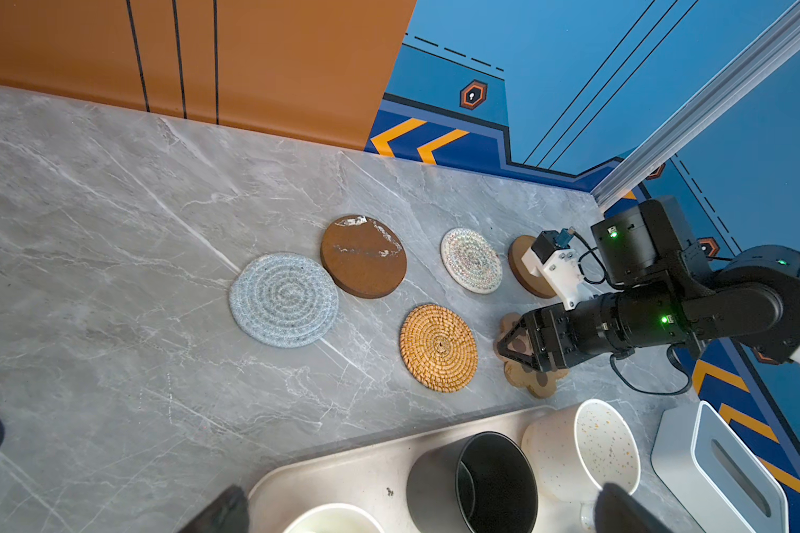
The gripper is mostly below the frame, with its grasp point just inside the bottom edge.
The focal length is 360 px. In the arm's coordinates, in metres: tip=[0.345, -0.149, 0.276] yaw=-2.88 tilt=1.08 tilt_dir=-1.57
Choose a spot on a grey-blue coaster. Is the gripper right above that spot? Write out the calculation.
Grey-blue coaster: at (282, 297)
Going straight down, the gripper lands at: (282, 532)
Error right in the picture ~ -0.037 m
Error up in the picture ~ 0.198 m
Picture right, in the arm's axes = (cos(yaw), sin(yaw)) = (cos(-2.88), sin(-2.88)) = (-0.966, -0.259)
Picture up, in the arm's axes = (-sin(yaw), cos(yaw)) = (0.259, -0.966)
Move = error right * picture right + error up * picture up = -0.037 * (-0.966, -0.259) + 0.198 * (0.259, -0.966) = (0.087, -0.182) m
New position = tip + move = (0.345, -0.149) + (0.087, -0.182) = (0.432, -0.331) m
Length of the move = sqrt(0.087**2 + (-0.182)**2) = 0.202 m
Lined up (within 0.02 m)? 0.202 >= 0.02, so no
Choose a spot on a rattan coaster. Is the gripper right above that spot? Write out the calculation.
Rattan coaster: at (438, 341)
Going straight down, the gripper lands at: (282, 532)
Error right in the picture ~ 0.148 m
Error up in the picture ~ 0.188 m
Picture right, in the arm's axes = (cos(yaw), sin(yaw)) = (cos(-2.88), sin(-2.88)) = (-0.966, -0.259)
Picture up, in the arm's axes = (-sin(yaw), cos(yaw)) = (0.259, -0.966)
Move = error right * picture right + error up * picture up = 0.148 * (-0.966, -0.259) + 0.188 * (0.259, -0.966) = (-0.094, -0.220) m
New position = tip + move = (0.345, -0.149) + (-0.094, -0.220) = (0.251, -0.369) m
Length of the move = sqrt((-0.094)**2 + (-0.220)**2) = 0.239 m
Lined up (within 0.02 m)? 0.239 >= 0.02, so no
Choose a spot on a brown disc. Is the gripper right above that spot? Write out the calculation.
Brown disc: at (363, 259)
Going straight down, the gripper lands at: (282, 532)
Error right in the picture ~ 0.044 m
Error up in the picture ~ 0.268 m
Picture right, in the arm's axes = (cos(yaw), sin(yaw)) = (cos(-2.88), sin(-2.88)) = (-0.966, -0.259)
Picture up, in the arm's axes = (-sin(yaw), cos(yaw)) = (0.259, -0.966)
Move = error right * picture right + error up * picture up = 0.044 * (-0.966, -0.259) + 0.268 * (0.259, -0.966) = (0.027, -0.270) m
New position = tip + move = (0.345, -0.149) + (0.027, -0.270) = (0.372, -0.419) m
Length of the move = sqrt(0.027**2 + (-0.270)**2) = 0.271 m
Lined up (within 0.02 m)? 0.271 >= 0.02, so no
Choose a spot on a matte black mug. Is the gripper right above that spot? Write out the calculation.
Matte black mug: at (473, 490)
Going straight down, the gripper lands at: (282, 532)
Error right in the picture ~ 0.184 m
Error up in the picture ~ 0.034 m
Picture right, in the arm's axes = (cos(yaw), sin(yaw)) = (cos(-2.88), sin(-2.88)) = (-0.966, -0.259)
Picture up, in the arm's axes = (-sin(yaw), cos(yaw)) = (0.259, -0.966)
Move = error right * picture right + error up * picture up = 0.184 * (-0.966, -0.259) + 0.034 * (0.259, -0.966) = (-0.169, -0.081) m
New position = tip + move = (0.345, -0.149) + (-0.169, -0.081) = (0.176, -0.230) m
Length of the move = sqrt((-0.169)**2 + (-0.081)**2) = 0.187 m
Lined up (within 0.02 m)? 0.187 >= 0.02, so no
